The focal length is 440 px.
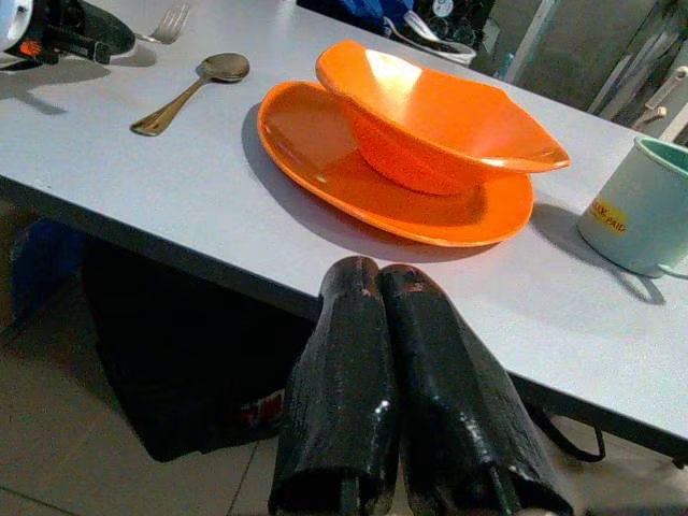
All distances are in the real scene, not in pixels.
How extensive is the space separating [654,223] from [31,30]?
0.429m

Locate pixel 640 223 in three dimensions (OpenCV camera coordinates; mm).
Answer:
(219, -23, 318)

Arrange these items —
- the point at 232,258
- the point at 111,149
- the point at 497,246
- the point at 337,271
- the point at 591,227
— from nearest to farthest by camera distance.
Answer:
the point at 337,271 < the point at 232,258 < the point at 111,149 < the point at 497,246 < the point at 591,227

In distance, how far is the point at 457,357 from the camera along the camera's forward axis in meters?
0.064

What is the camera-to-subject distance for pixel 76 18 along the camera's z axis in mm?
288

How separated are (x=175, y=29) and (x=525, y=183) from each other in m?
0.330

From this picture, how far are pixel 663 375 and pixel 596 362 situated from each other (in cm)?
4.6

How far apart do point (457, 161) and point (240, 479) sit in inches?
30.27

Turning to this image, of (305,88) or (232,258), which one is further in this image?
(305,88)

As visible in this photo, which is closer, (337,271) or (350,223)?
(337,271)

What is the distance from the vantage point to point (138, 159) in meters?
0.264

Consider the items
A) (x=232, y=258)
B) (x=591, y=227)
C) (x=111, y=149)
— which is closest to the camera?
(x=232, y=258)

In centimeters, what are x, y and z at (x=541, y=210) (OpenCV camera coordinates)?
(17.1, -3.8, 37.4)

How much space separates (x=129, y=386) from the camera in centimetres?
82.2

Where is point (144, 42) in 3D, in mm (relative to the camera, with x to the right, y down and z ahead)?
(-191, -204, 416)

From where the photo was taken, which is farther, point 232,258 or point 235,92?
point 235,92

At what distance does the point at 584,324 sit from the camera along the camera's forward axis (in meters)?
0.267

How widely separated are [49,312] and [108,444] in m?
0.347

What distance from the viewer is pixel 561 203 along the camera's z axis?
0.400 meters

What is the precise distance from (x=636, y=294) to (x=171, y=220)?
0.318 m

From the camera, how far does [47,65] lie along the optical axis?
32.2 centimetres

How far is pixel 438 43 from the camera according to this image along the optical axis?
2.793ft

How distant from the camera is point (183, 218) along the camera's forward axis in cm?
23.4
